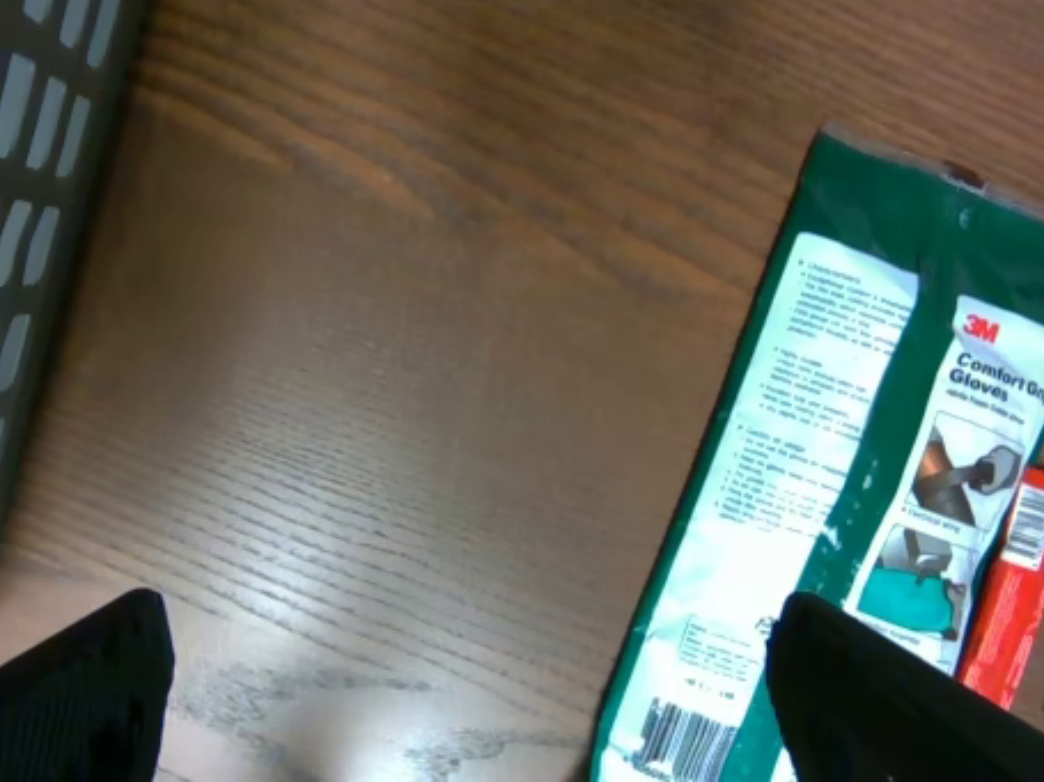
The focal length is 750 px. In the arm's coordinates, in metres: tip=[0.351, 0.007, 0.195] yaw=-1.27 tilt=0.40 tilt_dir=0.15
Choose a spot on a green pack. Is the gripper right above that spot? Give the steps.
Green pack: at (921, 324)
Where the gripper would land: (430, 420)
Error right in the image ≈ 0.191 m
Error up in the image ≈ 0.040 m
Image right, in the arm's axes = (cos(yaw), sin(yaw)) = (cos(-1.27), sin(-1.27)) = (0.296, -0.955)
Image up, in the arm's axes = (-sin(yaw), cos(yaw)) = (0.955, 0.296)
Move = error right · image right + error up · image up = 0.191 · (0.296, -0.955) + 0.040 · (0.955, 0.296) = (0.095, -0.171) m
Target = tip + move = (0.351, 0.007) + (0.095, -0.171) = (0.446, -0.164) m
Distance to move = √(0.095² + (-0.171)²) = 0.196 m
Lined up (within 0.02 m)? 0.196 ≥ 0.02, so no
